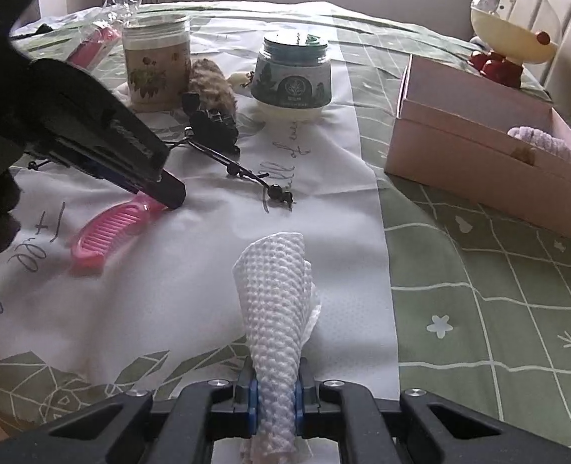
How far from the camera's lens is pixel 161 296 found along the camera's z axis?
180mm

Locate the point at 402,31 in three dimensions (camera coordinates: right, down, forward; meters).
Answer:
(0.331, -0.581, 0.923)

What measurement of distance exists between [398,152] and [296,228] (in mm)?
121

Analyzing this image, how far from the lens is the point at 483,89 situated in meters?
0.383

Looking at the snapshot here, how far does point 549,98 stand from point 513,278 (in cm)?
77.0

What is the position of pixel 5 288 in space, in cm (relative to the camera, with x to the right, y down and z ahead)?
(-16.3, 2.7, 17.0)

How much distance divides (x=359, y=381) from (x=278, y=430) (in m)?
0.066

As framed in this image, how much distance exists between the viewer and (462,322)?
18.0cm

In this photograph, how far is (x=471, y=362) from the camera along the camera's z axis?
0.527 ft

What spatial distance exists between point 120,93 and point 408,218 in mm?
363

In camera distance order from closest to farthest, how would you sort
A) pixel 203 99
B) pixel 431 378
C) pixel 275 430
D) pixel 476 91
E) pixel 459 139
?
pixel 275 430, pixel 431 378, pixel 459 139, pixel 203 99, pixel 476 91

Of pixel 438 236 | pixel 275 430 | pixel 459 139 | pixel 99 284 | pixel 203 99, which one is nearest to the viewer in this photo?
pixel 275 430

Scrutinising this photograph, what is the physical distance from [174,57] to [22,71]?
0.879 feet

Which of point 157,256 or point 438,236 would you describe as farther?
point 438,236

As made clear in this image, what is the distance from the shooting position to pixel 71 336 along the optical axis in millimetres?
155

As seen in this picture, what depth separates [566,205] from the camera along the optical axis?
250 millimetres

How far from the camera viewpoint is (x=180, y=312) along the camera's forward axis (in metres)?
0.173

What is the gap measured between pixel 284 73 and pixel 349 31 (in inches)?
22.95

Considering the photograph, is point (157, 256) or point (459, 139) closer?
point (157, 256)

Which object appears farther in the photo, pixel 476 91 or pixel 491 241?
pixel 476 91

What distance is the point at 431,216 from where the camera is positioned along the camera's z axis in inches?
10.09

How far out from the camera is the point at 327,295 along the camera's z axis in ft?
0.622

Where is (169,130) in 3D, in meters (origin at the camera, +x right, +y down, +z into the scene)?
(-0.107, -0.097, 0.328)
